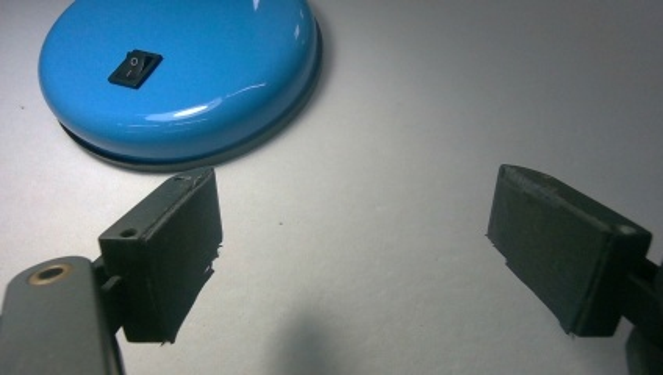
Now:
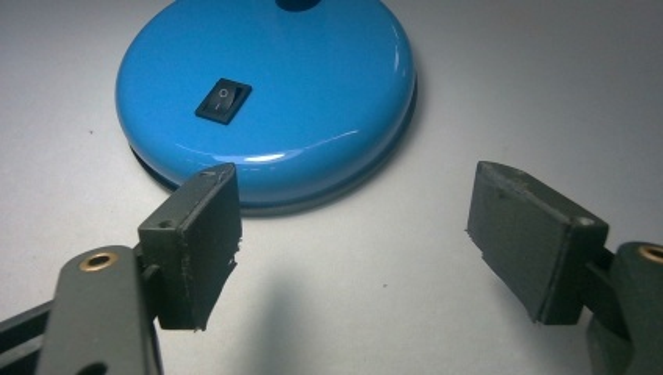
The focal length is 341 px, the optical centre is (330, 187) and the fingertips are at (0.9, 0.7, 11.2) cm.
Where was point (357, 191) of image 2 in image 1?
[271, 142]
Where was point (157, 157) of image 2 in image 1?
[78, 123]
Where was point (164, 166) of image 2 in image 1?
[85, 130]
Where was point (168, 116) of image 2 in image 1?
[84, 85]
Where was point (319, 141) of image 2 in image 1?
[225, 96]
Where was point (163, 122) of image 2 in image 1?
[81, 91]
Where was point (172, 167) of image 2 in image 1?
[91, 130]
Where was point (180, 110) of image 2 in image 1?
[95, 78]
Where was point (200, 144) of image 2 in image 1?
[115, 107]
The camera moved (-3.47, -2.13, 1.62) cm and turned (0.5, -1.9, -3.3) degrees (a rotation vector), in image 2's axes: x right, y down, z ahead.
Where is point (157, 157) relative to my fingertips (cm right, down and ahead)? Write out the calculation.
In image 1: (78, 123)
Lens distortion: small
With the camera's turn undone = (78, 123) rotated by (-0.5, 1.9, 3.3) degrees = (99, 114)
Shift in x = 99 - 157 = -58 px
Pixels from centre = 99 - 330 = -231 px
Depth = (focal length * move right - pixels from centre * move ahead) / shift = (341 * (-3.47) - (-231) * 1.62) / (-58) = (-1183.27 - (-374.22)) / (-58) = -809.05 / (-58) = 13.9 cm
Right of the camera = (x - centre x) * depth / focal length = (157 - 330) * 13.9 / 341 = -7.1 cm
Down from the camera = (y - centre y) * depth / focal length = (157 - 187) * 13.9 / 341 = -1.2 cm
Offset = (right, down, depth) - fingertips = (-7.1, -1.2, 13.9) - (0.9, 0.7, 11.2) = (-8.0, -1.9, 2.7) cm
If I closed now, would that point be between the fingertips? no
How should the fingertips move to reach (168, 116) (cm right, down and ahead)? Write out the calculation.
In image 1: (84, 85)
Lens distortion: small
With the camera's turn undone = (84, 85) rotated by (-0.5, 1.9, 3.3) degrees = (107, 77)
Shift in x = 107 - 168 = -61 px
Pixels from centre = 107 - 330 = -223 px
Depth = (focal length * move right - pixels from centre * move ahead) / shift = (341 * (-3.47) - (-223) * 1.62) / (-61) = (-1183.27 - (-361.26)) / (-61) = -822.01 / (-61) = 13.5 cm
Right of the camera = (x - centre x) * depth / focal length = (168 - 330) * 13.5 / 341 = -6.4 cm
Down from the camera = (y - centre y) * depth / focal length = (116 - 187) * 13.5 / 341 = -2.8 cm
Offset = (right, down, depth) - fingertips = (-6.4, -2.8, 13.5) - (0.9, 0.7, 11.2) = (-7.3, -3.5, 2.3) cm
If I closed now, would that point be between the fingertips? no
